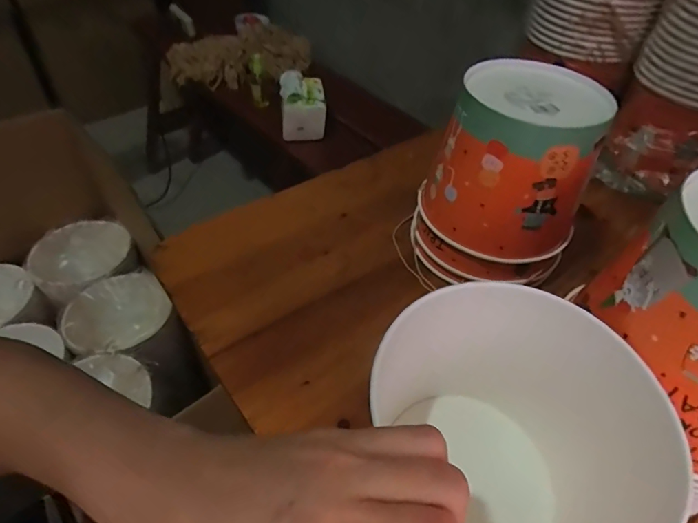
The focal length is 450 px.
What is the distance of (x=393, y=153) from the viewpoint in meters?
0.628

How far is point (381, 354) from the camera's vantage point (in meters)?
0.256

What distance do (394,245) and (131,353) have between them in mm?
451

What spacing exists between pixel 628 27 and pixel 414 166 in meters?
0.297

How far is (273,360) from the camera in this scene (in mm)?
397

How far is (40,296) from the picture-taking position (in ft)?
2.460

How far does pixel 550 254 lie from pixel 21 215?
0.943 meters

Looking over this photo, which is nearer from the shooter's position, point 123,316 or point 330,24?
point 123,316

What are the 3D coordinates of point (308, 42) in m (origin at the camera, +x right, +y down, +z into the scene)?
(-0.123, -0.659, 1.339)

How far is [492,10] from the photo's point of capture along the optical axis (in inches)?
37.50

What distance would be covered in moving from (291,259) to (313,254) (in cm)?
2.5

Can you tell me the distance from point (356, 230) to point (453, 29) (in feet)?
2.391

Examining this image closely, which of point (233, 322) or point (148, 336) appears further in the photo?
point (148, 336)

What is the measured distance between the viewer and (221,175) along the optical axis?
162.1 cm

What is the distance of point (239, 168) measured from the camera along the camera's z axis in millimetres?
1649

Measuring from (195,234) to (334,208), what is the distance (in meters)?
0.162

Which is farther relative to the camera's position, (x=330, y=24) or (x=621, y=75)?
(x=330, y=24)

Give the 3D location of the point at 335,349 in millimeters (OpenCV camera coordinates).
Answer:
(-13, 82, 415)

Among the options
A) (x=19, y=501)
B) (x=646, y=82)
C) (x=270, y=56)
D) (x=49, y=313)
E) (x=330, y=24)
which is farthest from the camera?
(x=330, y=24)

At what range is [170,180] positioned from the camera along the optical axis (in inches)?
60.05

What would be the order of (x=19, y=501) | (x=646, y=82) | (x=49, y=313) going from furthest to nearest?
(x=49, y=313)
(x=646, y=82)
(x=19, y=501)

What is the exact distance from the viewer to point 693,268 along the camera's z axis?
233 mm

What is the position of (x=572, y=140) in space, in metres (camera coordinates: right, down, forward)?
(0.179, -0.097, 0.356)
